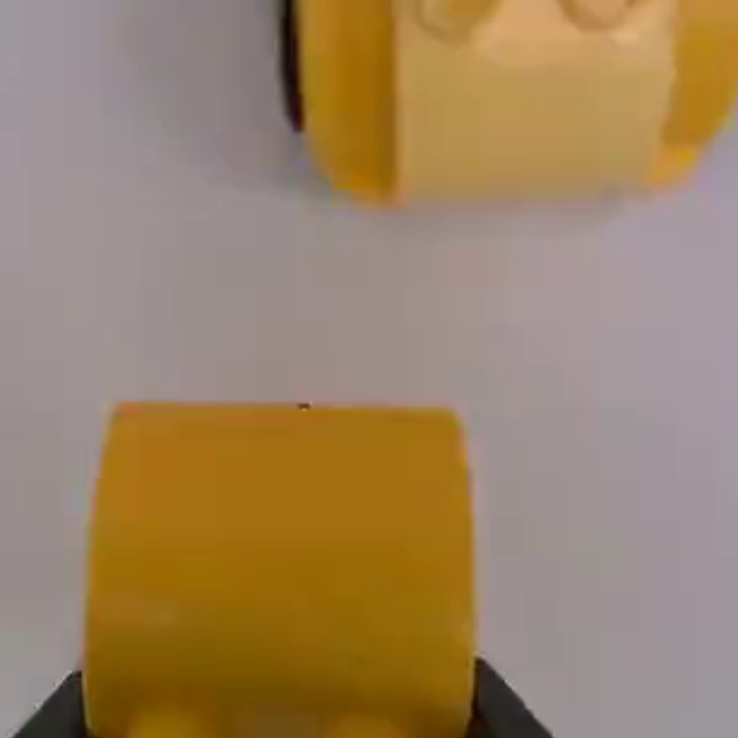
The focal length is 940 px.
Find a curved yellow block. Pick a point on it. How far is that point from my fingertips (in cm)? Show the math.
Where the fingertips would meet: pixel (280, 712), depth: about 9.5 cm
Curved yellow block: pixel (280, 633), depth: about 7.4 cm
Ahead = object depth - fingertip depth = 7.4 - 9.5 = -2.1 cm
Right of the fingertips: about 0.0 cm
Down from the fingertips: about -1.4 cm
Straight-line distance = sqrt(ahead^2 + right^2 + down^2) = sqrt((-2.1)^2 + 0.0^2 + (-1.4)^2) = 2.5 cm
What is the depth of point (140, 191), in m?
0.153
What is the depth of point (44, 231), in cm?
15.6
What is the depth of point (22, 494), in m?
0.166
